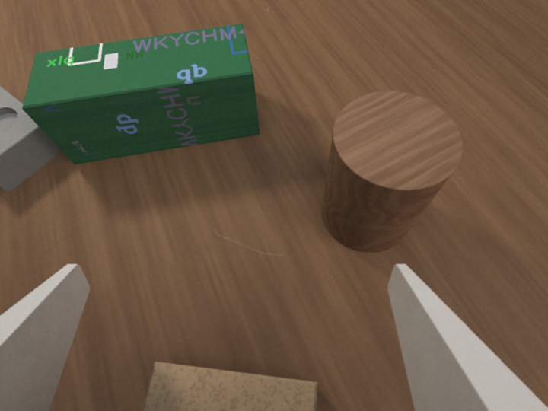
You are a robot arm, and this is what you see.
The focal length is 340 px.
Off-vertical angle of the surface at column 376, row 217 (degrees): 0°
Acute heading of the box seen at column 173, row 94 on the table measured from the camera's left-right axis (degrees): 10°
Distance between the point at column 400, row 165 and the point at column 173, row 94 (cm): 11.4 cm
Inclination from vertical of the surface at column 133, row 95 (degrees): 1°
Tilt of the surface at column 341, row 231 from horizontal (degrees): 90°
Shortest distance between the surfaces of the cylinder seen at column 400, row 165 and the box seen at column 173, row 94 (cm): 5.4 cm
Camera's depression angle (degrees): 61°
